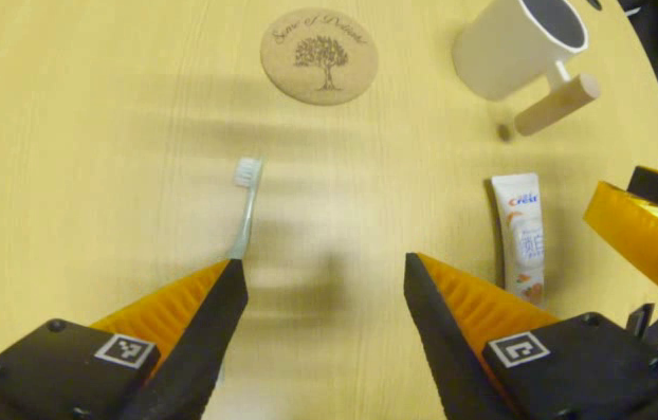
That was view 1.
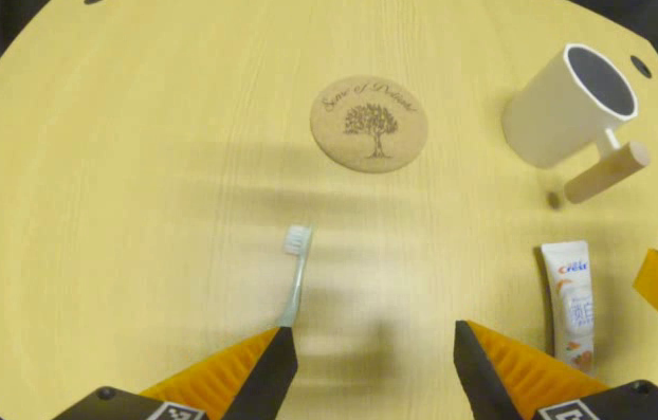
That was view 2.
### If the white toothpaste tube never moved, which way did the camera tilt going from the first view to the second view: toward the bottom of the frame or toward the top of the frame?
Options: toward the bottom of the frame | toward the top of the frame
toward the top of the frame

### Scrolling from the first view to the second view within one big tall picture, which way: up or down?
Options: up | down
up

